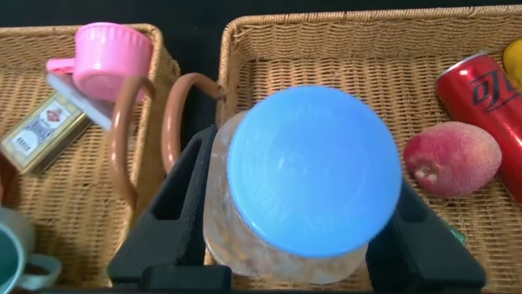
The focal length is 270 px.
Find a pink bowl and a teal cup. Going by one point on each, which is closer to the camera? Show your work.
Pink bowl: pixel (112, 46), depth ≈ 28.1 cm
Teal cup: pixel (17, 229), depth ≈ 23.0 cm
Comparison: 23.0 < 28.1
Closer to the camera: teal cup
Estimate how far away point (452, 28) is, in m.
0.30
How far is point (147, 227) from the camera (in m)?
0.07
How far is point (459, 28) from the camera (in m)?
0.30
